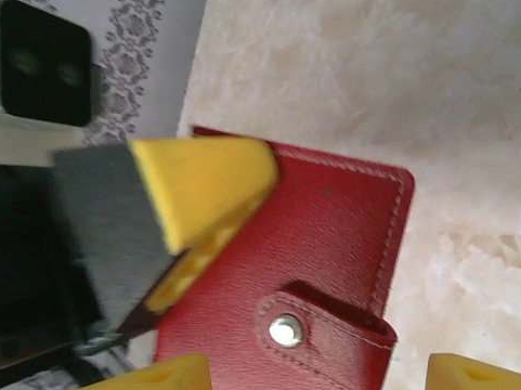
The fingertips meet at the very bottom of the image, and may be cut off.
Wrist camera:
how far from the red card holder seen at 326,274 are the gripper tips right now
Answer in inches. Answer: 1.4
